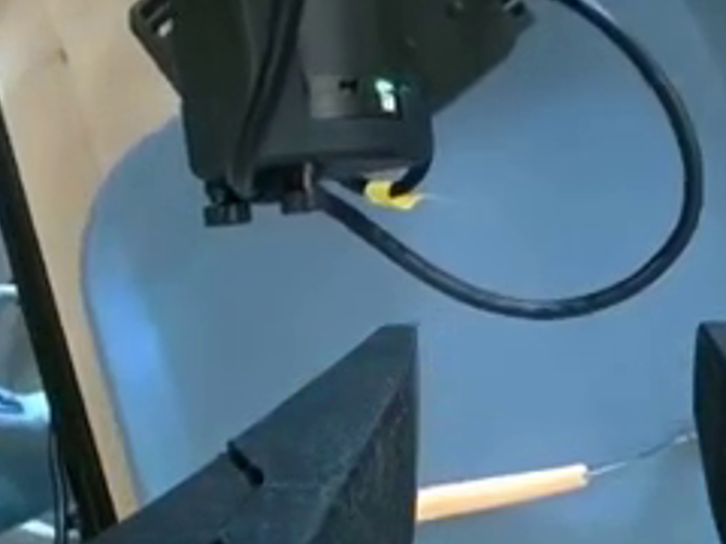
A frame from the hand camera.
the spot at pixel (570, 406) depth (from camera) (meters) ... 0.404
the spot at pixel (74, 113) or the spot at pixel (437, 188) farther away ... spot at pixel (74, 113)
range to the spot at pixel (724, 346) (meters) ... 0.097
the spot at pixel (201, 13) camera distance (meters) ... 0.244
the spot at pixel (173, 476) depth estimate (meters) ... 0.494
